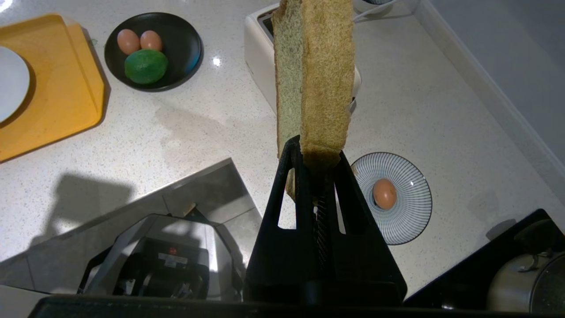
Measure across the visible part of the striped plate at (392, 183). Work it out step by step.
Physical size ≈ 17.9 cm
Edges: (378, 152), (417, 236)
Size in pixels = √((417 − 378)² + (236 − 152)²) = 93 px
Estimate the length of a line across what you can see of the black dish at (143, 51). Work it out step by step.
Physical size ≈ 20.9 cm
Edges: (104, 51), (203, 51)
Size in pixels = 203 − 104 = 99 px
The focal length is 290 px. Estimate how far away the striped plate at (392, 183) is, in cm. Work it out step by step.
Distance = focal length × physical size / size in pixels = 290 × 17.9 / 93 = 55.8 cm
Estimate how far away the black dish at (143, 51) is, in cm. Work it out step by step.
Distance = focal length × physical size / size in pixels = 290 × 20.9 / 99 = 61.2 cm
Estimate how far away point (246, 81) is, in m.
0.64
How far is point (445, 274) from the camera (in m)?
0.54
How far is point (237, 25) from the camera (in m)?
0.68
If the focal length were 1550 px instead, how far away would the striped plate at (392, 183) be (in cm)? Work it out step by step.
Distance = focal length × physical size / size in pixels = 1550 × 17.9 / 93 = 298.3 cm
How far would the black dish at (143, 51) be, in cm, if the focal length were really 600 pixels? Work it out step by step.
Distance = focal length × physical size / size in pixels = 600 × 20.9 / 99 = 126.7 cm
